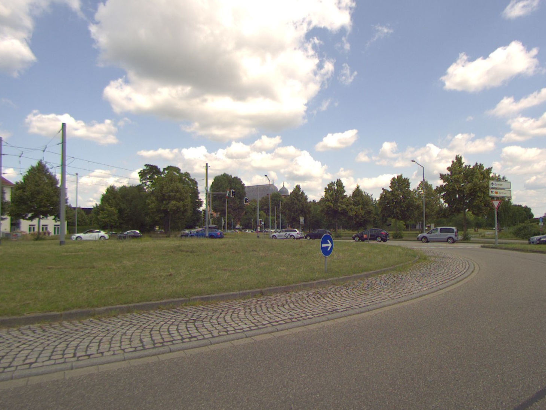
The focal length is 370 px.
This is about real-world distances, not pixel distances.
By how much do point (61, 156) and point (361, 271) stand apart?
25.3 metres

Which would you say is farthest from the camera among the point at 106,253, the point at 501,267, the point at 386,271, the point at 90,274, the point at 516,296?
the point at 106,253

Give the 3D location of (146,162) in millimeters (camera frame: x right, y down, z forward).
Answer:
(-24191, -7739, 71442)

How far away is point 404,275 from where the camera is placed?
9.44m

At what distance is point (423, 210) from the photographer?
56479mm

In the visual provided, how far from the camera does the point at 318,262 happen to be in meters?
10.8

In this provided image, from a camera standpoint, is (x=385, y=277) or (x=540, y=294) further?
(x=385, y=277)

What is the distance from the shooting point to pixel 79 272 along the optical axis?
28.7ft

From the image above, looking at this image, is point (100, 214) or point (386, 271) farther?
point (100, 214)

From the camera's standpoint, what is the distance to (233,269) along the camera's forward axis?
918cm

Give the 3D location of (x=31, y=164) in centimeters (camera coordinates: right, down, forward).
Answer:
(-3773, -604, 5923)

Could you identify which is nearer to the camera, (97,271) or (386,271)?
(97,271)

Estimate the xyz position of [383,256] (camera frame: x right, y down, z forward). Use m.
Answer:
(3.92, 1.76, 12.87)

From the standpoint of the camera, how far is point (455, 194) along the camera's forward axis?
45.9m

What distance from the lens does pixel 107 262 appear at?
35.0 feet

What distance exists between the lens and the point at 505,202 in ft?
220

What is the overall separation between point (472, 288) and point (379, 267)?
290 cm

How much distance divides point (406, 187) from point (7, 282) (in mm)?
50893

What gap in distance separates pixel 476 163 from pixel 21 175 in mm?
64524

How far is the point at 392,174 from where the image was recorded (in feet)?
173

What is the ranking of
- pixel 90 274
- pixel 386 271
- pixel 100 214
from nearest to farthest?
pixel 90 274
pixel 386 271
pixel 100 214

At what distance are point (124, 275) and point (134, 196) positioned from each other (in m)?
71.5

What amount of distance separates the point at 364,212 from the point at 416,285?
58.3 metres
